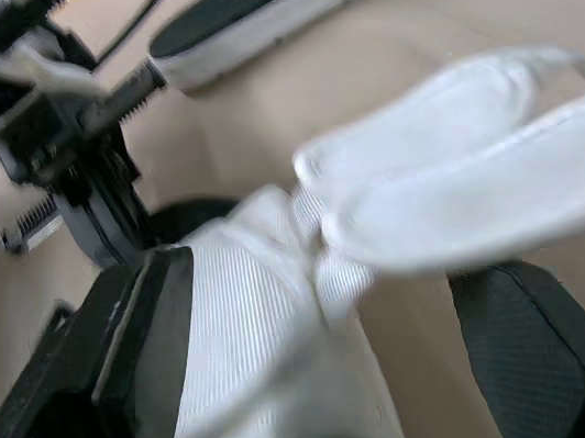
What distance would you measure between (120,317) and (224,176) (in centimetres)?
18.1

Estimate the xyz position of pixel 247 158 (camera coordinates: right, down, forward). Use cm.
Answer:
(-2.5, -3.4, 24.1)

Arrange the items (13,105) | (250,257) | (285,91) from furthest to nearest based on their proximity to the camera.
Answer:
(285,91)
(13,105)
(250,257)

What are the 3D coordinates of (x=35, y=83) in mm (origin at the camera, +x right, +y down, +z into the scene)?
(-109, -57, 175)

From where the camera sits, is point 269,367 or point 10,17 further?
point 10,17

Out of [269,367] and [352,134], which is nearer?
[269,367]

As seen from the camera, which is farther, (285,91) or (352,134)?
(285,91)

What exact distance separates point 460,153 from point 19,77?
16.3 cm

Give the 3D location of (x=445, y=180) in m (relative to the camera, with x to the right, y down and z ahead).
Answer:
(0.033, -0.008, 0.094)

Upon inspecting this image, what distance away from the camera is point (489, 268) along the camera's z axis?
0.267 feet

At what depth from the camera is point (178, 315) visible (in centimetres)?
8.2

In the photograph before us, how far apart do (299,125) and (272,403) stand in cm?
16.9

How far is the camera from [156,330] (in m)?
0.069

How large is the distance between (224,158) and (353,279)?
0.165m

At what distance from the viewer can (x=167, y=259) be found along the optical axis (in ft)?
0.268

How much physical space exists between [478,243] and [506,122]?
4.6 centimetres

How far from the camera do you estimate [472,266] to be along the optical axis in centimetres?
8.3

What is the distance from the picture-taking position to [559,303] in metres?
0.070

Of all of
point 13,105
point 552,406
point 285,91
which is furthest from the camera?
point 285,91

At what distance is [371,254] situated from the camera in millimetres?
85

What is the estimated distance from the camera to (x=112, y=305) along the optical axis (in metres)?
0.066

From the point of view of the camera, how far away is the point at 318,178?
128 millimetres

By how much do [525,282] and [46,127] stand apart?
0.603 feet
